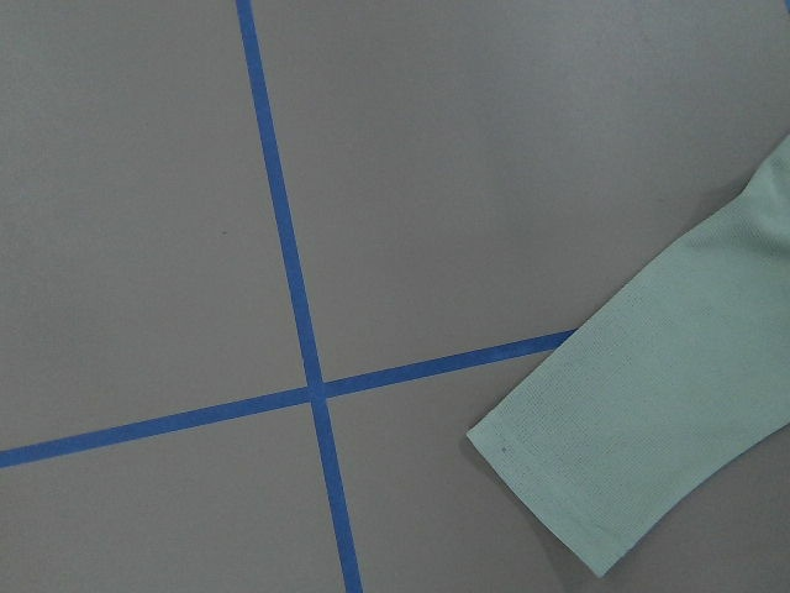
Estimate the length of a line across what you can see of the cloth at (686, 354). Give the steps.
True span ≈ 13.4 cm
Edges: (625, 286), (762, 437)
Span in pixels = sqrt((762 - 625)^2 + (437 - 286)^2) = 204 px
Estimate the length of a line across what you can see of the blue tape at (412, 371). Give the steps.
True span ≈ 16.2 cm
Edges: (326, 390), (567, 338)
Span in pixels = sqrt((567 - 326)^2 + (390 - 338)^2) = 247 px
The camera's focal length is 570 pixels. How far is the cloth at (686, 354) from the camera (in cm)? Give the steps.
Depth = focal length * true span / span in pixels = 570 * 13.4 / 204 = 37.4 cm
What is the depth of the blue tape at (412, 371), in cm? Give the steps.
Depth = focal length * true span / span in pixels = 570 * 16.2 / 247 = 37.4 cm
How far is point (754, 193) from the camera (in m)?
0.400
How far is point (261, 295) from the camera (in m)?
0.371
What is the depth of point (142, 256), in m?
0.369
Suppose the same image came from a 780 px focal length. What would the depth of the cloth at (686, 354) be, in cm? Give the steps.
Depth = focal length * true span / span in pixels = 780 * 13.4 / 204 = 51.2 cm
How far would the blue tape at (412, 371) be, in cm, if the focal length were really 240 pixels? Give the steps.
Depth = focal length * true span / span in pixels = 240 * 16.2 / 247 = 15.7 cm
